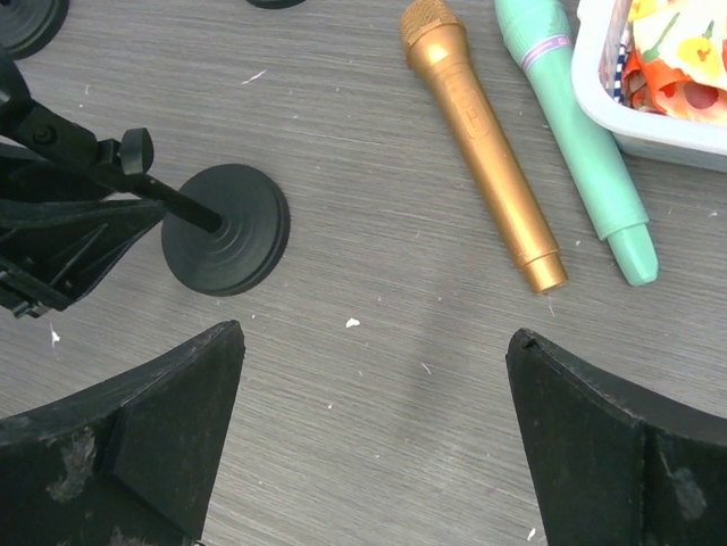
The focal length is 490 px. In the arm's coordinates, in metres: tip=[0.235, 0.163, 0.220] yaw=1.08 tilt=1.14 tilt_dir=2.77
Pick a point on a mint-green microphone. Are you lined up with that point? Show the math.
Mint-green microphone: pixel (534, 23)
Spot straight below the gripper: (453, 375)
Offset right in the picture ≈ 0.071 m
Offset up in the picture ≈ 0.232 m
Picture right, in the arm's axes = (cos(yaw), sin(yaw)) = (cos(1.08), sin(1.08)) = (0.471, 0.882)
Picture up, in the arm's axes = (-sin(yaw), cos(yaw)) = (-0.882, 0.471)
Move = offset right × picture right + offset up × picture up = 0.071 × (0.471, 0.882) + 0.232 × (-0.882, 0.471) = (-0.171, 0.172) m
Target = tip + move = (0.235, 0.163) + (-0.171, 0.172) = (0.064, 0.335) m
Length of the move = √((-0.171)² + 0.172²) = 0.243 m
Lined up (within 0.02 m)? 0.243 ≥ 0.02, so no
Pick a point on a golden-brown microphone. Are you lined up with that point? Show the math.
Golden-brown microphone: pixel (429, 27)
Spot straight below the gripper: (453, 375)
Offset right in the picture ≈ 0.000 m
Offset up in the picture ≈ 0.239 m
Picture right, in the arm's axes = (cos(yaw), sin(yaw)) = (cos(1.08), sin(1.08)) = (0.471, 0.882)
Picture up, in the arm's axes = (-sin(yaw), cos(yaw)) = (-0.882, 0.471)
Move = offset right × picture right + offset up × picture up = 0.000 × (0.471, 0.882) + 0.239 × (-0.882, 0.471) = (-0.211, 0.113) m
Target = tip + move = (0.235, 0.163) + (-0.211, 0.113) = (0.024, 0.276) m
Length of the move = √((-0.211)² + 0.113²) = 0.239 m
Lined up (within 0.02 m)? 0.239 ≥ 0.02, so no
